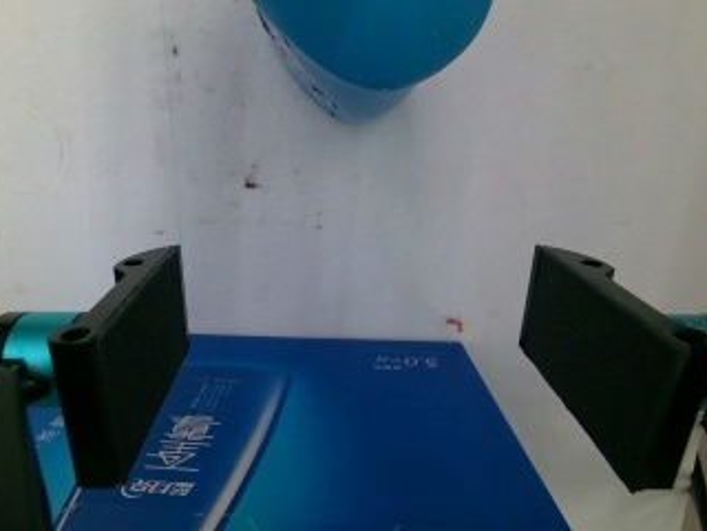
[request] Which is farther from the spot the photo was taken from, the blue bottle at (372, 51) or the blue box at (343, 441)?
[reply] the blue box
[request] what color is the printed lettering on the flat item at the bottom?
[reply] white or silvery
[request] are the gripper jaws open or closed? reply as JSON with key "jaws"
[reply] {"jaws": "open"}
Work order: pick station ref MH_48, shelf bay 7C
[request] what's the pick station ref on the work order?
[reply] The pick station ref is MH_48.
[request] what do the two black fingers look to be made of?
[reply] They look like matte black plastic.
